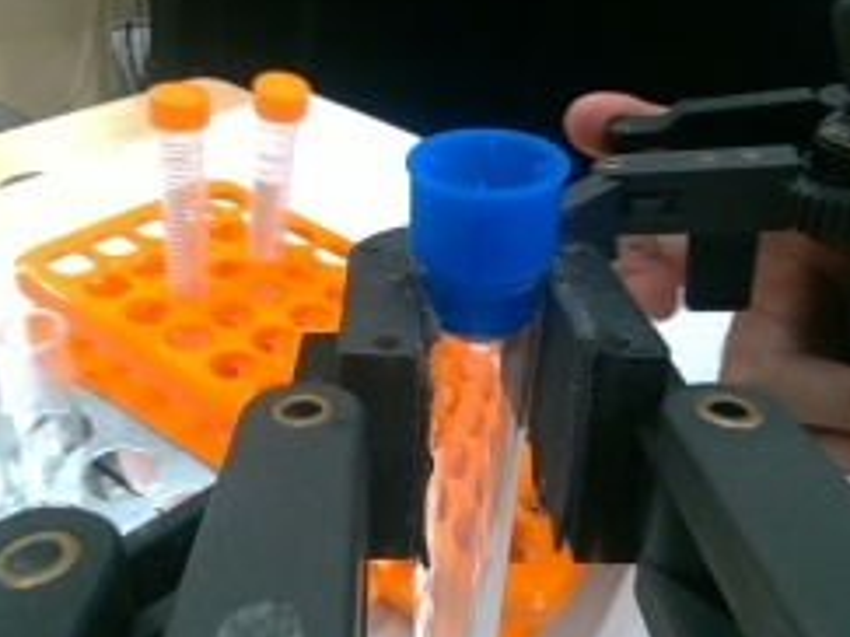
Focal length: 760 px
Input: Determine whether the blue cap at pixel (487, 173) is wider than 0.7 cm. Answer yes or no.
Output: Yes.
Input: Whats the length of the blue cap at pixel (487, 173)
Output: 2.6 cm.
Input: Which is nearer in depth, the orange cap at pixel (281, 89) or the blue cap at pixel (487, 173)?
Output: The blue cap.
